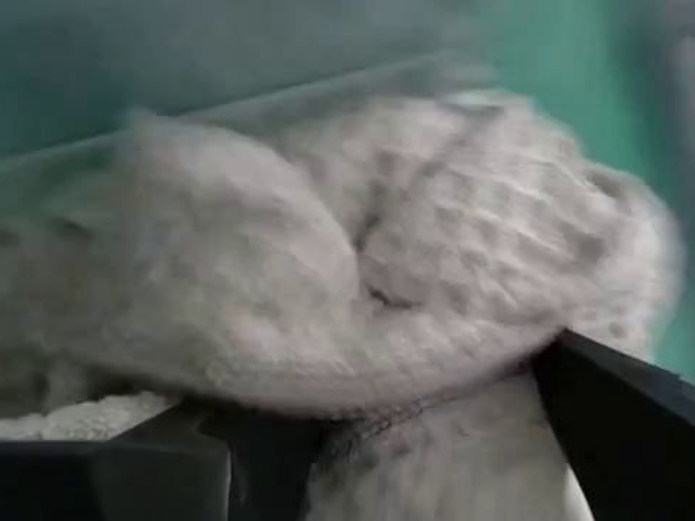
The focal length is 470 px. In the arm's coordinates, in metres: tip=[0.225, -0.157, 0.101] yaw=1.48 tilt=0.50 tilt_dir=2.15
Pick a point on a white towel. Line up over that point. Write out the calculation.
White towel: at (359, 291)
Spot straight below the gripper: (439, 343)
Gap right in the picture ≈ -0.024 m
Gap up in the picture ≈ 0.014 m
Picture right, in the arm's axes = (cos(yaw), sin(yaw)) = (cos(1.48), sin(1.48)) = (0.091, 0.996)
Picture up, in the arm's axes = (-sin(yaw), cos(yaw)) = (-0.996, 0.091)
Move = gap right × picture right + gap up × picture up = -0.024 × (0.091, 0.996) + 0.014 × (-0.996, 0.091) = (-0.016, -0.023) m
Target = tip + move = (0.225, -0.157) + (-0.016, -0.023) = (0.209, -0.180) m
Distance to move = √((-0.016)² + (-0.023)²) = 0.028 m
Lined up to begin with (within 0.02 m)? 0.028 ≥ 0.02, so no
